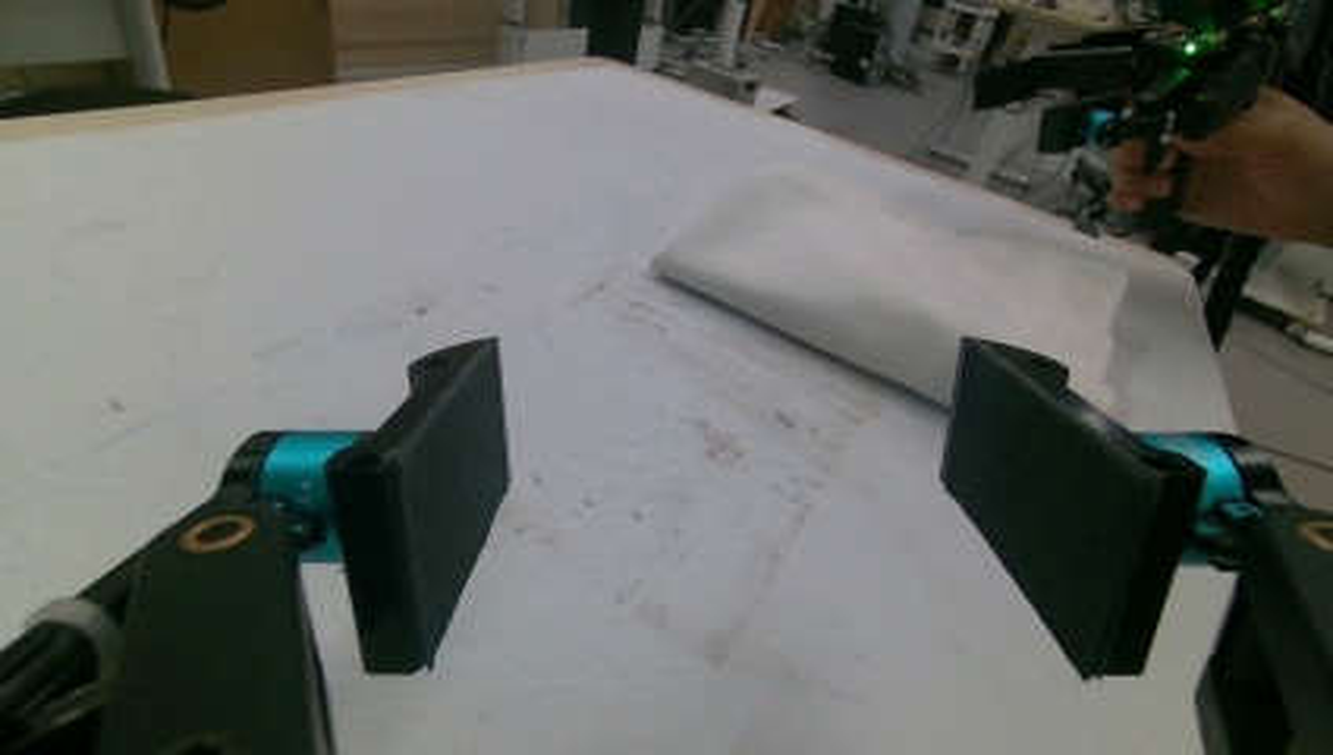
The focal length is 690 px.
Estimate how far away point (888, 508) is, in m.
0.214
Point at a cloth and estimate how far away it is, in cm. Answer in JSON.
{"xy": [875, 284], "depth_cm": 28.2}
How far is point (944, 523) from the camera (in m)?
0.212
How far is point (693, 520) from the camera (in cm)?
19.3
